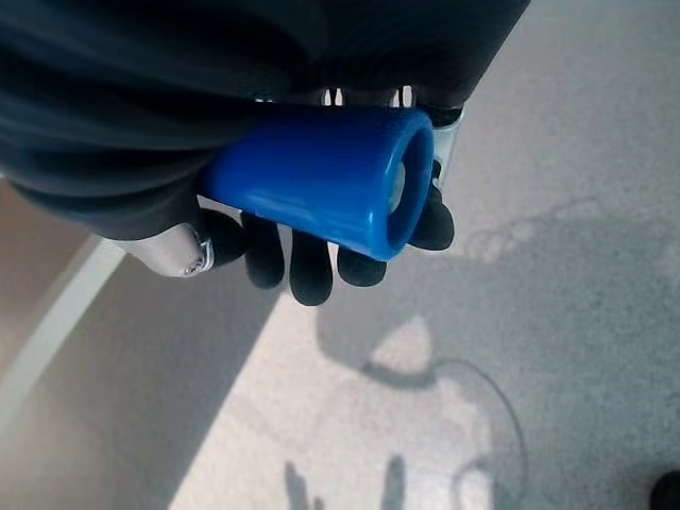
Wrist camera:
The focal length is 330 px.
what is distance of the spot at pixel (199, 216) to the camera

roughly 3.1 inches

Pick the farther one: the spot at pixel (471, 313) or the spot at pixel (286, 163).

the spot at pixel (471, 313)

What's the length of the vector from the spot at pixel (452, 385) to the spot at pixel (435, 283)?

roughly 4.5 inches

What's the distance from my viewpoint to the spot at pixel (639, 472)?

roughly 12.6 inches

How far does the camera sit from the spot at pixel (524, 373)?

roughly 14.2 inches

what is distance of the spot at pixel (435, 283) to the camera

roughly 15.7 inches

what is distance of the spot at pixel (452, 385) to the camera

roughly 14.5 inches

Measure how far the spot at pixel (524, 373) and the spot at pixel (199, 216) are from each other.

roughly 15.5 inches

